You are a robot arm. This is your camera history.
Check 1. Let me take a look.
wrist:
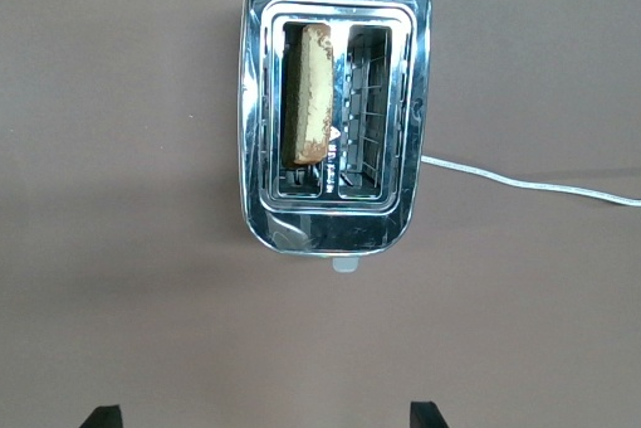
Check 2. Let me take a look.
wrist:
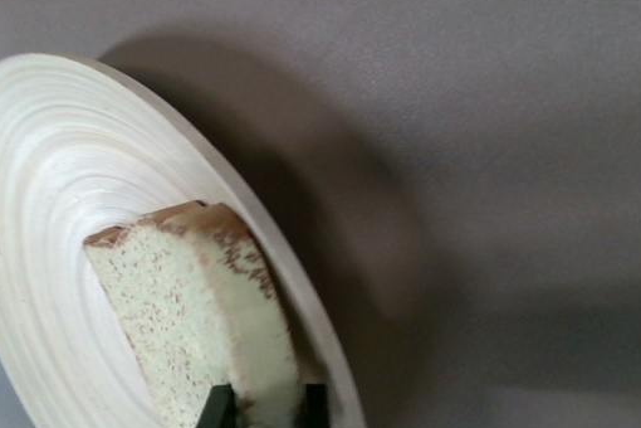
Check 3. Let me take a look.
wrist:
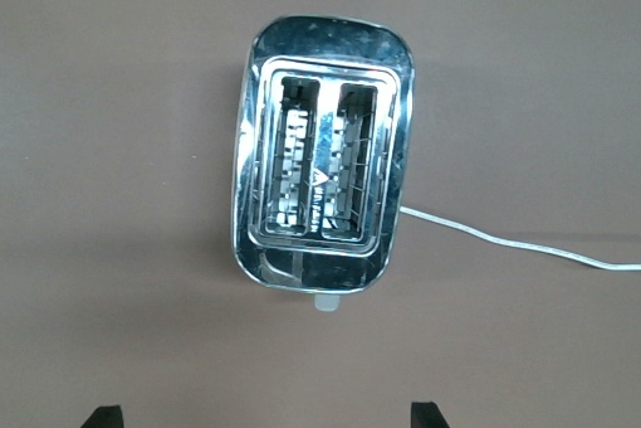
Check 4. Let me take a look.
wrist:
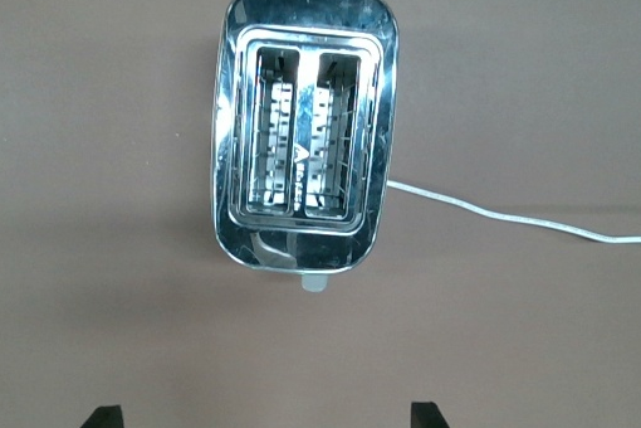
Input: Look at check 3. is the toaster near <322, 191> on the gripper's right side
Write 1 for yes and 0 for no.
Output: 1
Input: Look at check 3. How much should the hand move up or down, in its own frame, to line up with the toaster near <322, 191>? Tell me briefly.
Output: Approximately 67 millimetres up.
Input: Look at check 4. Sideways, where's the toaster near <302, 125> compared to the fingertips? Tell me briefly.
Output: Around 16 millimetres right.
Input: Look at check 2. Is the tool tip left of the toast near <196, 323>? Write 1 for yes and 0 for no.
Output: 0
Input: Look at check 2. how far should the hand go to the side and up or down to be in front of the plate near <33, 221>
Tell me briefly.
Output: 141 millimetres left and 54 millimetres up.
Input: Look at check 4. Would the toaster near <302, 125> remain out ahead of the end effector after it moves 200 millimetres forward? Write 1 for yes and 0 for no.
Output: 1
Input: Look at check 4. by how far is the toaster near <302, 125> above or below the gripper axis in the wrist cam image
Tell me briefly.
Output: About 123 millimetres up.
